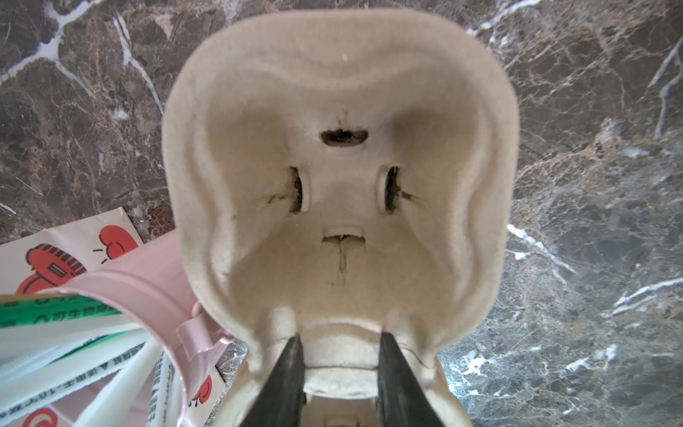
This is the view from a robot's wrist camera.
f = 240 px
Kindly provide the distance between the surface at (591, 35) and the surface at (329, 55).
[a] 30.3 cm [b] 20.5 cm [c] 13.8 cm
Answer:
b
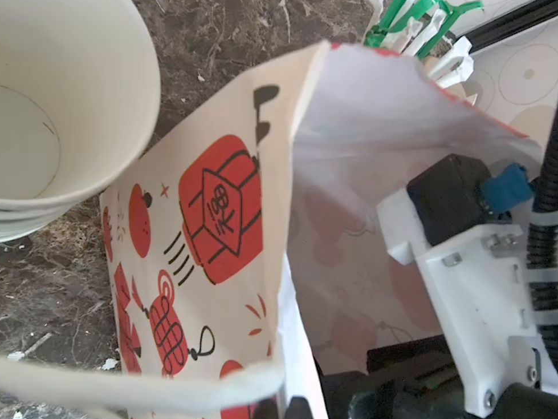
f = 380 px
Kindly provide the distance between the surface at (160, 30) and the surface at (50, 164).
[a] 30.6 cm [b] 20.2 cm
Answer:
b
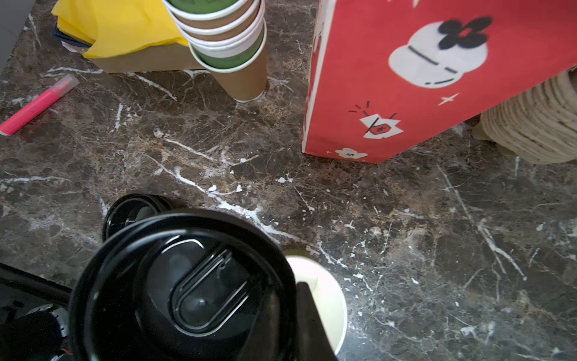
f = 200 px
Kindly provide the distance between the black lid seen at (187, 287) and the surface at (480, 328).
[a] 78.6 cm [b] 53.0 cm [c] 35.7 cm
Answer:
c
